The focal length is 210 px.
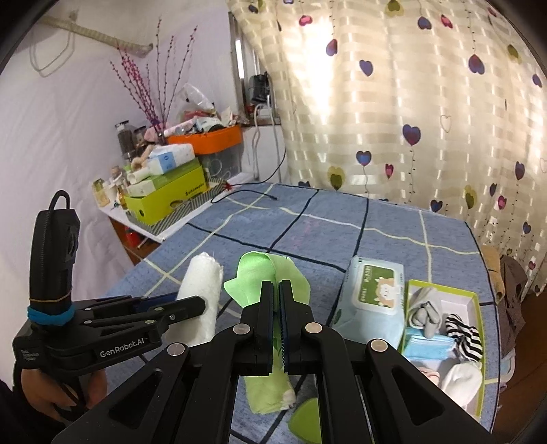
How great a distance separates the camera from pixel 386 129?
0.499 meters

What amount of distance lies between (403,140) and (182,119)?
79.3 cm

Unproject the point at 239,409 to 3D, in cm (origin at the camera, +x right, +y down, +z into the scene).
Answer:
(-4.2, 22.1, 19.0)

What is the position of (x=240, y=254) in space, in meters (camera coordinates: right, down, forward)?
(-0.067, 0.047, 0.434)

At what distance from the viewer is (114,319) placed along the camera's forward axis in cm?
10.7

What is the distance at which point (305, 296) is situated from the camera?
0.141 m

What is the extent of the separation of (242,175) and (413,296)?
29.94 inches

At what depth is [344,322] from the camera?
0.233 m

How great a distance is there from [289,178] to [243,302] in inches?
25.01

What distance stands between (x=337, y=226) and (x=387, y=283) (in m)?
0.245

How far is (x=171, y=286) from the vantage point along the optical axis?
1.221 feet

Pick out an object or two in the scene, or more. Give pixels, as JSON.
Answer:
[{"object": "green cloth", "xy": [263, 277]}]

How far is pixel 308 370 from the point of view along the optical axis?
0.215 ft

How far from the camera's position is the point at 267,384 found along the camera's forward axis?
196 mm

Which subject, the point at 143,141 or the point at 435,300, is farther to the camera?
the point at 143,141

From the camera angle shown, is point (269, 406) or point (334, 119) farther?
point (334, 119)

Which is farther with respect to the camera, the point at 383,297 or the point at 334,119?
the point at 334,119

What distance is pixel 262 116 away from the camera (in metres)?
0.731
